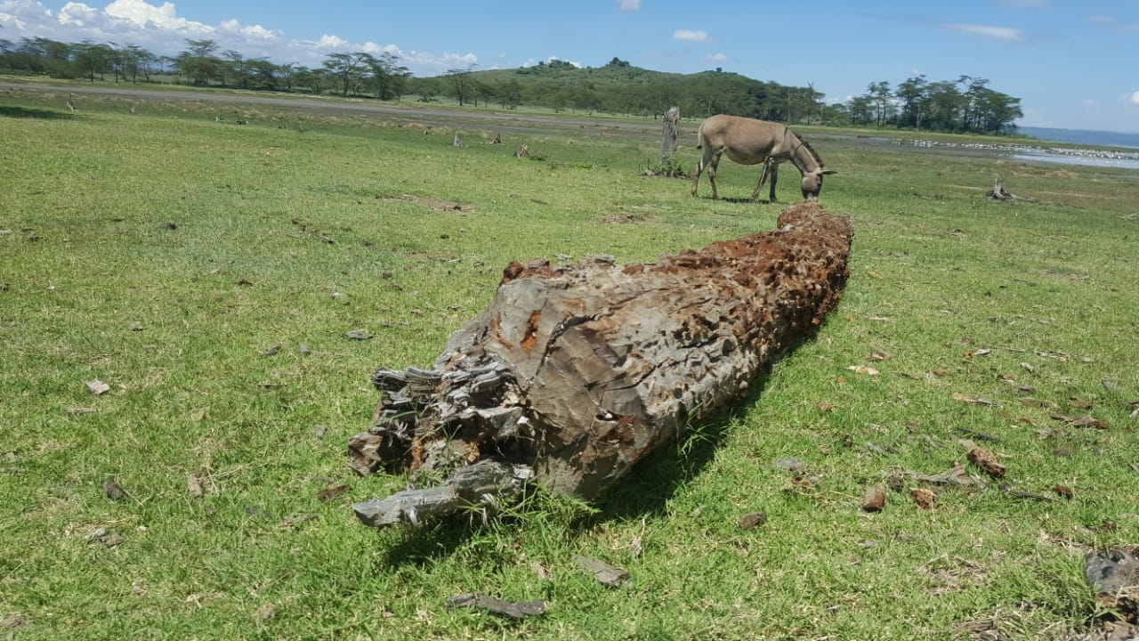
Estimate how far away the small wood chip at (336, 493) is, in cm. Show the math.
Endpoints: (317, 498), (349, 485)
Physical span ~ 20.6 cm
Apparent span = sqrt((349 - 317)**2 + (498 - 485)**2) = 35 px
Focal length ~ 730 px
Distance from the camera = focal length * physical span / apparent span = 730 * 20.6 / 35 = 429.7 cm
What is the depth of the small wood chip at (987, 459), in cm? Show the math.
Endpoints: (962, 442), (1005, 474)
Physical span ~ 36.6 cm
Apparent span = sqrt((1005 - 962)**2 + (474 - 442)**2) = 54 px
Distance from the camera = focal length * physical span / apparent span = 730 * 36.6 / 54 = 494.8 cm
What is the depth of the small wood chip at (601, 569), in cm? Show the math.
Endpoints: (574, 560), (627, 580)
Physical span ~ 29.0 cm
Apparent span = sqrt((627 - 574)**2 + (580 - 560)**2) = 57 px
Distance from the camera = focal length * physical span / apparent span = 730 * 29.0 / 57 = 371.4 cm
